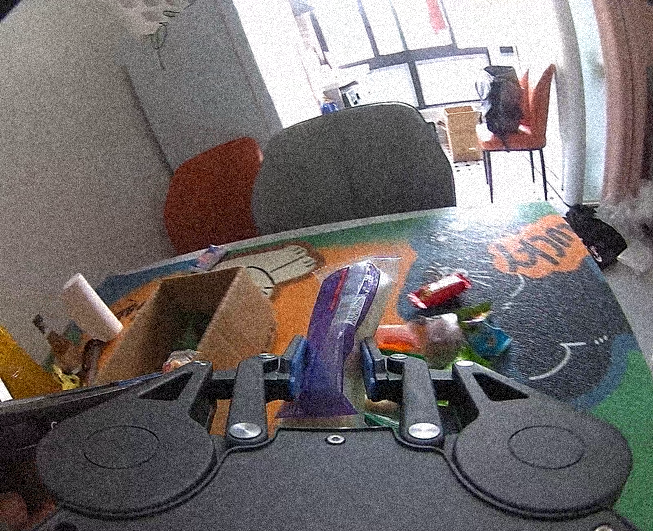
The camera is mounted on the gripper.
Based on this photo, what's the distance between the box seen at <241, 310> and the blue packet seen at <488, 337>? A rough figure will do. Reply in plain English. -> Straight line: 243 mm.
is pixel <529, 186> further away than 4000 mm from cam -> No.
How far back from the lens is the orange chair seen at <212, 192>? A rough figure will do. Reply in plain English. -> Roughly 938 mm from the viewpoint.
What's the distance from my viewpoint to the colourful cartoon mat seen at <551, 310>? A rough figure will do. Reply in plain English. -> Around 269 mm.
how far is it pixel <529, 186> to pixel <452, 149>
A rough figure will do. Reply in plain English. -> I'd say 764 mm.
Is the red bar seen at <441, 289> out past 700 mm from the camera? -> No.
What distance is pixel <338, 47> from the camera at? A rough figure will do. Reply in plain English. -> It's roughly 2452 mm from the lens.
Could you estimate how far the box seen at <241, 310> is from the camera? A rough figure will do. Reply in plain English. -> 298 mm from the camera.
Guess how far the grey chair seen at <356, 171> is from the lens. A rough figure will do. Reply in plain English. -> Its depth is about 684 mm.
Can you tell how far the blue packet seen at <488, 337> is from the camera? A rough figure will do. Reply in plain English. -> 255 mm from the camera.
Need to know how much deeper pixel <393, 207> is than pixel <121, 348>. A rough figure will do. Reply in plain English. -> Depth difference is 377 mm.
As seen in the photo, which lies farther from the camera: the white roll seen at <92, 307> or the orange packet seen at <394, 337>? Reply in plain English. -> the white roll
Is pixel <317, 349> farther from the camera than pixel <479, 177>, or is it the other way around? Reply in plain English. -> Pixel <479, 177>, I'd say.
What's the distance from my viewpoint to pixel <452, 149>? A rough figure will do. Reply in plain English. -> I'd estimate 2267 mm.
